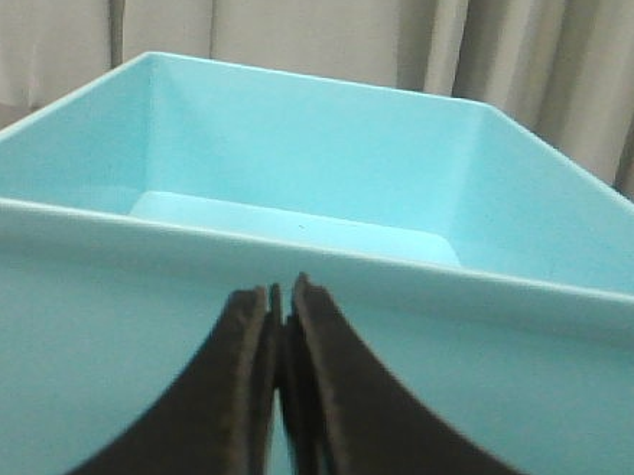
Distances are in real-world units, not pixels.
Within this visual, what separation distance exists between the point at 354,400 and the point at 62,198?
0.255 meters

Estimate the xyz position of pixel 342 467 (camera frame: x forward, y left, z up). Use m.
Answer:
(0.069, -0.002, -0.021)

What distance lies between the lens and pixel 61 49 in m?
0.652

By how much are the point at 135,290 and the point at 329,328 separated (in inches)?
3.98

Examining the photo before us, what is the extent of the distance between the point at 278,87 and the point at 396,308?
0.310 m

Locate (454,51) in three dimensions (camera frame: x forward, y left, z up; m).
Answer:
(0.660, -0.129, 0.175)

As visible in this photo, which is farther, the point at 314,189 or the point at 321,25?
the point at 321,25

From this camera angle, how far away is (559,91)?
70.9 cm

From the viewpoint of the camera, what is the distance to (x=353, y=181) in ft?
1.641

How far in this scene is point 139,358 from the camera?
0.202 meters

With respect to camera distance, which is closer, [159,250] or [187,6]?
[159,250]

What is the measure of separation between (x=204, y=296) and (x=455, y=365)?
72 millimetres

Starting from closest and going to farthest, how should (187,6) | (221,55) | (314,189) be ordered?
(314,189) → (187,6) → (221,55)

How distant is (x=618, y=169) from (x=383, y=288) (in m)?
0.615

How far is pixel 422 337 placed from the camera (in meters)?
0.199

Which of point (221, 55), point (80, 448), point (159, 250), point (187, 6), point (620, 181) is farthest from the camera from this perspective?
point (620, 181)

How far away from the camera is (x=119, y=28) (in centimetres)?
65.9

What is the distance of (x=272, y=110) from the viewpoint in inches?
18.95

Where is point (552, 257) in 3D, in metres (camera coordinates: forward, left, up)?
(0.331, -0.106, -0.009)

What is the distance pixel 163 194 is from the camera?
0.497m

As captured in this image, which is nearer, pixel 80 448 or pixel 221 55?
pixel 80 448

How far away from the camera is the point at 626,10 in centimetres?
65.6

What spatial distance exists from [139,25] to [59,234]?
0.505 m
